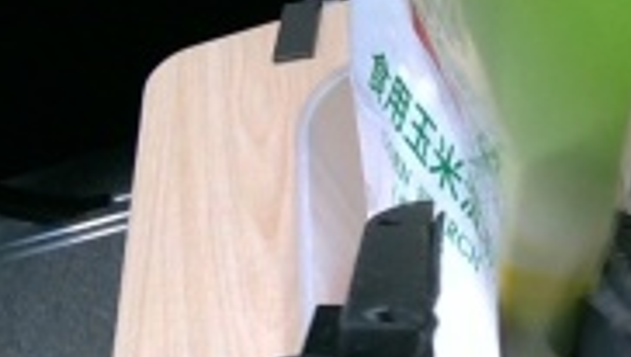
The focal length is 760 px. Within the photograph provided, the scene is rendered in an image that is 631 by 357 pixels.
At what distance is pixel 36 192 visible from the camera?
1.355m

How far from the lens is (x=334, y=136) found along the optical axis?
0.749ft

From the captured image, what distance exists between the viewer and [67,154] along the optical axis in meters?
1.192

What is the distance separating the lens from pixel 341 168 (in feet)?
0.756

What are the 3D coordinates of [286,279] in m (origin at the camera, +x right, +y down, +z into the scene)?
(-0.011, 0.041, 0.308)

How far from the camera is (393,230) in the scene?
0.097 meters

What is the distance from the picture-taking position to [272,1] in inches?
38.08

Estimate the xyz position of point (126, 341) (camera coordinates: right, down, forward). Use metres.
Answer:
(-0.075, 0.066, 0.317)

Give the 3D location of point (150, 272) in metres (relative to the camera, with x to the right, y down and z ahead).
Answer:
(-0.069, 0.041, 0.336)

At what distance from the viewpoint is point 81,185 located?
1.389m

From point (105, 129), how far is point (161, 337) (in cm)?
88.5

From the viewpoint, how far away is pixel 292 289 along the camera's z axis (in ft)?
0.997

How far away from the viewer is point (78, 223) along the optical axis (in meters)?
1.368

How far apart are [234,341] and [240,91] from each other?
14.3 centimetres
